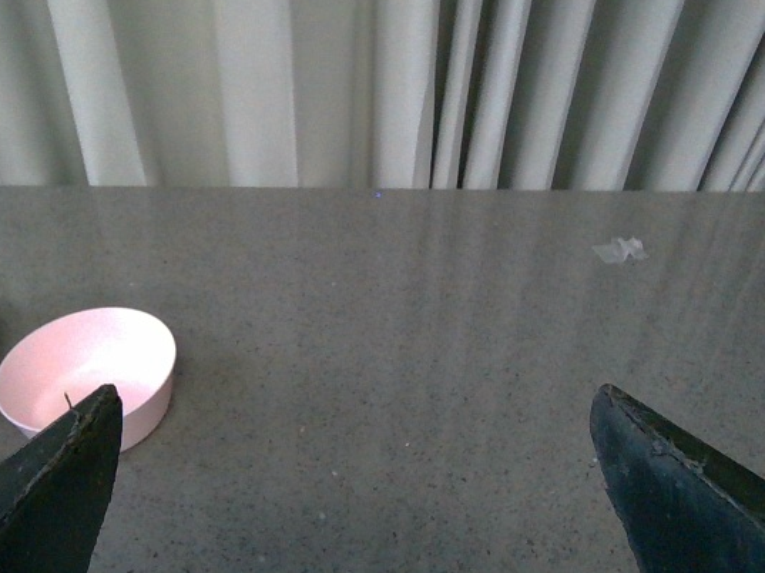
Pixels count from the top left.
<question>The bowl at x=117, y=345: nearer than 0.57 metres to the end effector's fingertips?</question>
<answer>Yes</answer>
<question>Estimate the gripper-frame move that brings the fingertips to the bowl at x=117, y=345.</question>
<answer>Left: 0.157 metres, down: 0.198 metres, forward: 0.275 metres</answer>
